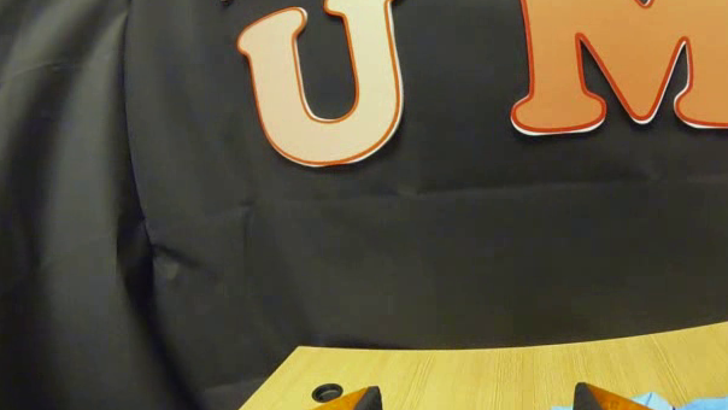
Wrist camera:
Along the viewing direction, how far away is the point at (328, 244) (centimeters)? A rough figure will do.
Around 67 centimeters.
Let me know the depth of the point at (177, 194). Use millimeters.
It's 735 millimeters away.
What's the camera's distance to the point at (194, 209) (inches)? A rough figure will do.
Around 29 inches.
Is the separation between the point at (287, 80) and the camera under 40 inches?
Yep.
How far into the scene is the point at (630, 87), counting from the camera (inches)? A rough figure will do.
Around 15 inches.
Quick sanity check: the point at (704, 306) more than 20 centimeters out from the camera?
Yep.
